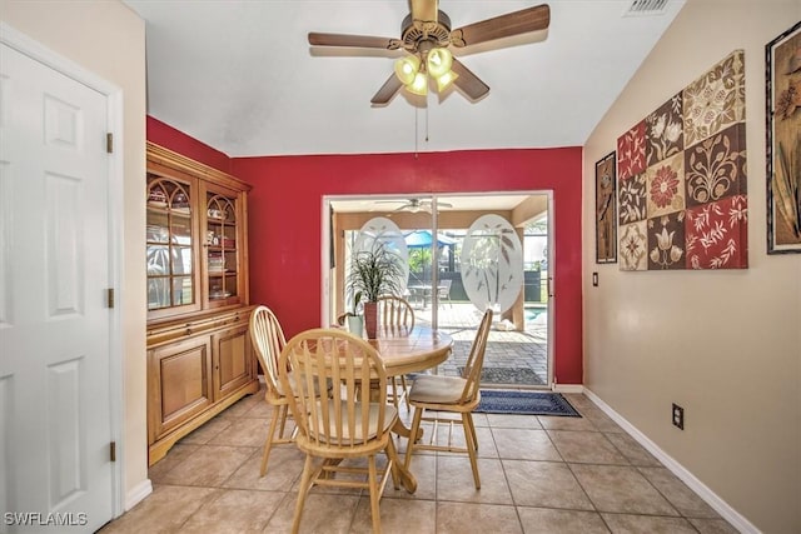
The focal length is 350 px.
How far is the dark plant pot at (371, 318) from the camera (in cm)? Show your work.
Endpoints: (370, 301), (370, 339)
Real span ~ 25.8 cm
Span in pixels = 339 - 301 = 38 px
Distance from the camera = focal length * real span / span in pixels = 350 * 25.8 / 38 = 237.6 cm
